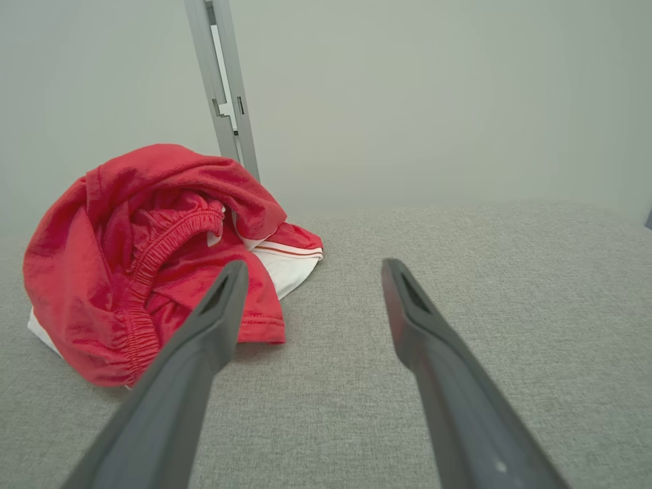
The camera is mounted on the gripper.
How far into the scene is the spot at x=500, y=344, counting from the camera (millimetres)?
246
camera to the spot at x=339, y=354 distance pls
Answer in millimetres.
245
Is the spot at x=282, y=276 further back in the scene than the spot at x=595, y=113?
No
